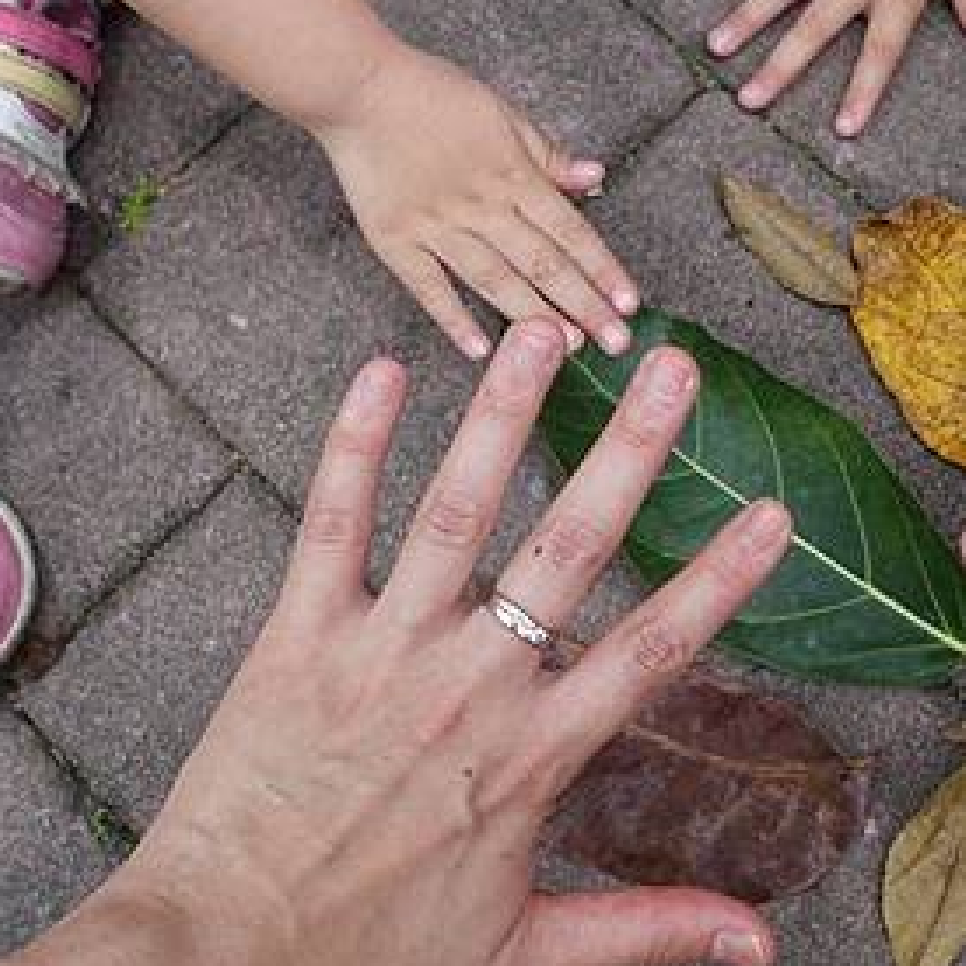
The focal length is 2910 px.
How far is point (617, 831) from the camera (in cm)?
85.7
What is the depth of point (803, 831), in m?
0.862
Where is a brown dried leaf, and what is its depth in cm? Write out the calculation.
Pixel: (715, 796)
Endpoints: (561, 803), (866, 792)
Size in the image = √((866 − 561)² + (803 − 792)²) = 305 px
True size ≈ 9.0 cm
Depth = focal length × true size / size in the image = 2910 × 9.0 / 305 = 85.9 cm
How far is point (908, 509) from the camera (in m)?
0.881
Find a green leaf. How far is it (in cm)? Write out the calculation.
Pixel: (831, 495)
Endpoints: (582, 351), (964, 663)
Size in the image = √((964 − 582)² + (663 − 351)²) = 493 px
True size ≈ 14.7 cm
Depth = focal length × true size / size in the image = 2910 × 14.7 / 493 = 86.8 cm
